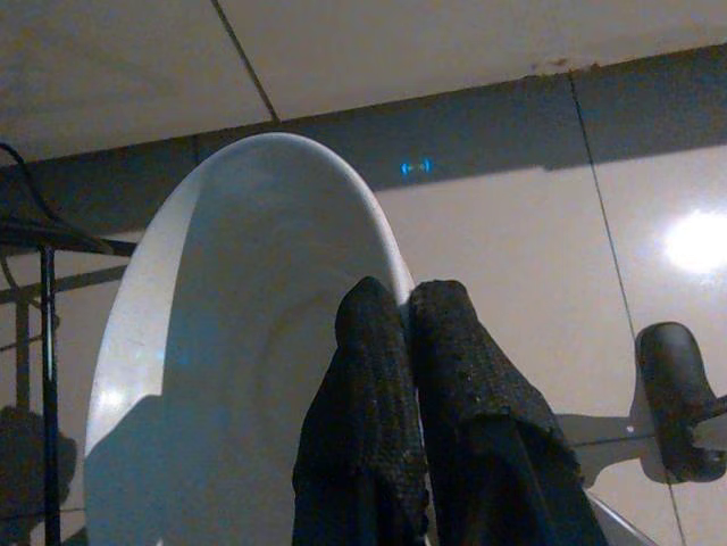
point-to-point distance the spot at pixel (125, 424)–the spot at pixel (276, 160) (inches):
4.8
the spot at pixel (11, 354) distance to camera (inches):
25.8
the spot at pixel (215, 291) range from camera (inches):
7.7
